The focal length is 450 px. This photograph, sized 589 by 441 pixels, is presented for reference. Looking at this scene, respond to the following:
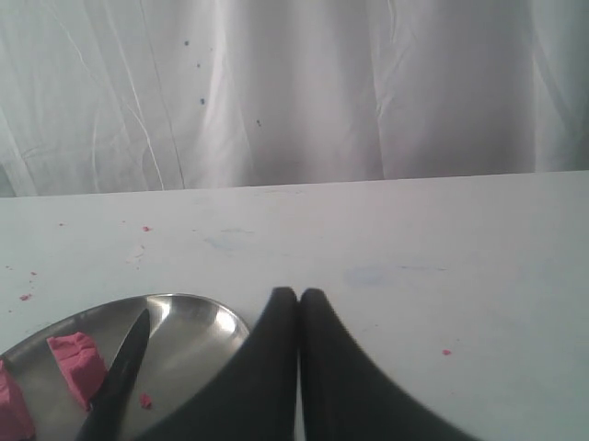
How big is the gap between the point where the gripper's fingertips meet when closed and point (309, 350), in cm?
3.1

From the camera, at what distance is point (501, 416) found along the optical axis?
11.99 inches

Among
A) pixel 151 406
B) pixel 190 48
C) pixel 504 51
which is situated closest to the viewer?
pixel 151 406

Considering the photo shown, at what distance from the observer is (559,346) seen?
1.146ft

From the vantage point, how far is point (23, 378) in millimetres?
410

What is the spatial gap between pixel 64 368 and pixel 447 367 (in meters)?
0.317

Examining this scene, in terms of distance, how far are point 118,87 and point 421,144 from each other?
1.852 ft

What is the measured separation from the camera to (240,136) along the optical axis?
82.2cm

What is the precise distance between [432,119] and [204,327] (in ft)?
1.563

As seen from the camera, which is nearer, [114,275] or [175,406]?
[175,406]

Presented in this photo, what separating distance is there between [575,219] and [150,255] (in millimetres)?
513

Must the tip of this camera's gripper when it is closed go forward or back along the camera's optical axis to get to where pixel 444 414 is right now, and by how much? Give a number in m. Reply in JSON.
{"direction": "forward", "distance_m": 0.192}

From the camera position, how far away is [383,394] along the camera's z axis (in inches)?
2.78

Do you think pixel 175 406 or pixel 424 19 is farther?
pixel 424 19

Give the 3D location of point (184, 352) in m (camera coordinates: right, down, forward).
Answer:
(-0.096, 0.134, 0.404)

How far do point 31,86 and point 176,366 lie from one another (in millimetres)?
768

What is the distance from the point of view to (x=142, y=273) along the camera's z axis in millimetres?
564

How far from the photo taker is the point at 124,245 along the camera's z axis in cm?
64.3

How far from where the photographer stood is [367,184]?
69.1 centimetres

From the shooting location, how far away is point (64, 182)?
1.007m

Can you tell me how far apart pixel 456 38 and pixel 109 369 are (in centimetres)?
59.9

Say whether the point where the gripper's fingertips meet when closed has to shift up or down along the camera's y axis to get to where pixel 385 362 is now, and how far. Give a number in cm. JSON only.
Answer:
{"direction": "down", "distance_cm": 9.5}

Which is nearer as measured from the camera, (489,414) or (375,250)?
(489,414)

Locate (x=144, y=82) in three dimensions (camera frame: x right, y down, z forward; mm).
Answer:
(-274, -219, 838)

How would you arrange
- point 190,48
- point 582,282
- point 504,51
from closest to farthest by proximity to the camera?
point 582,282 < point 504,51 < point 190,48

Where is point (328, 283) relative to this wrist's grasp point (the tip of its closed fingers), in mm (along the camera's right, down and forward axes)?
(35, 52, 353)

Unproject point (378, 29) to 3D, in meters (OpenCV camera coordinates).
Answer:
(0.126, -0.254, 0.674)
